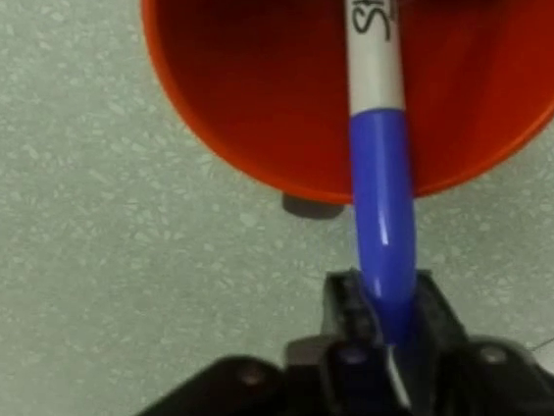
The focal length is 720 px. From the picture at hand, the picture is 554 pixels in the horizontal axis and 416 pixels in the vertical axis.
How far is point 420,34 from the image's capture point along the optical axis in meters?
0.206

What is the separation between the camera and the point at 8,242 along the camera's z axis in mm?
312

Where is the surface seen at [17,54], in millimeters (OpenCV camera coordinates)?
(-91, -54, 250)

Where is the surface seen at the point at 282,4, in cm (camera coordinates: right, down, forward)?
(0.1, -5.9, 21.0)

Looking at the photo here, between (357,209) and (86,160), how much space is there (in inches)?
5.92

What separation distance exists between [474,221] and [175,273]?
12.9 cm

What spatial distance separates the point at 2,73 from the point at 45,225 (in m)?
0.073

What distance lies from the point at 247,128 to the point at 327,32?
0.056m

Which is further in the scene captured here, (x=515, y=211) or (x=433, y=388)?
(x=515, y=211)

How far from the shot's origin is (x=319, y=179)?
0.558 ft

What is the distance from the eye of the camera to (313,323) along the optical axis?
0.331 m

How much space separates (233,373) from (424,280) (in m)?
0.061

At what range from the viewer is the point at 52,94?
0.260 metres

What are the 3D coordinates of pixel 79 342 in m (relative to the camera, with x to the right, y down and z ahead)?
(-0.099, 0.068, 0.355)

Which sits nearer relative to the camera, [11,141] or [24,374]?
[11,141]

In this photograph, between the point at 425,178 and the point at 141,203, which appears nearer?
the point at 425,178

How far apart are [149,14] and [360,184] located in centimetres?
5.8

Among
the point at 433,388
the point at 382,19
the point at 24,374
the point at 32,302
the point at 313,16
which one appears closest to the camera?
the point at 433,388

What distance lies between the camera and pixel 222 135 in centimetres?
16.3

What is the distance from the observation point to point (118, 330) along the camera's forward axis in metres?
0.346

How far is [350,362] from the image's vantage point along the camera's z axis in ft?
0.410

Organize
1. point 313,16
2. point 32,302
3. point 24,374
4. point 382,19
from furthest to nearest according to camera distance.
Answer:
point 24,374 → point 32,302 → point 313,16 → point 382,19

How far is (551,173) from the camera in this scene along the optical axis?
0.874 feet
